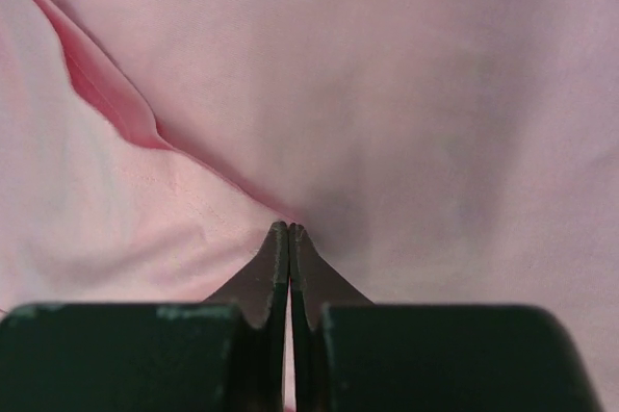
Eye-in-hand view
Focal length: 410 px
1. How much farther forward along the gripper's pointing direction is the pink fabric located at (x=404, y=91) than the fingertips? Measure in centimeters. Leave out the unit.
2.2
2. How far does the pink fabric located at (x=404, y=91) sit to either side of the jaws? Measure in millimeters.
37 right
